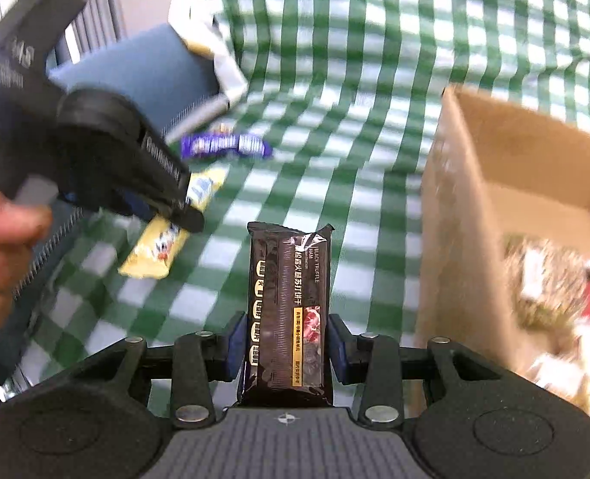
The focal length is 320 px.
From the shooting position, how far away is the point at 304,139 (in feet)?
1.402

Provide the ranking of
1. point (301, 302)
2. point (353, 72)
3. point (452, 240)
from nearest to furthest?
point (301, 302) → point (452, 240) → point (353, 72)

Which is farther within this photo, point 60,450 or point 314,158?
point 314,158

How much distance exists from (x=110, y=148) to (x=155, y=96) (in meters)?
0.320

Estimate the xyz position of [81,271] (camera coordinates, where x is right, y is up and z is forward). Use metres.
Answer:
(-0.196, -0.028, 0.248)

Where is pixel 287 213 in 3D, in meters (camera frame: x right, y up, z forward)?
(-0.008, 0.027, 0.333)

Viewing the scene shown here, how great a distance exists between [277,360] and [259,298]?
0.026 m

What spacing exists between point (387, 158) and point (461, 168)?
0.718 feet

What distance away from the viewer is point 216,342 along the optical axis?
94 millimetres

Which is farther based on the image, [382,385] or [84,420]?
[382,385]

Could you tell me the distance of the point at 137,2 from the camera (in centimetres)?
67.6

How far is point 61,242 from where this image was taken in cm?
26.8

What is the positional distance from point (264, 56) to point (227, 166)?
0.281 meters

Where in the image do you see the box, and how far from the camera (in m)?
[454,223], 0.187 m

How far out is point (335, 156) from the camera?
0.400 meters

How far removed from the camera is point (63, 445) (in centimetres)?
3.7

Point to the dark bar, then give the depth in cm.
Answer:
(285,300), 12.2 cm

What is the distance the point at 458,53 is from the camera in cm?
42.2

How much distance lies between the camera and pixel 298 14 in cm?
45.5
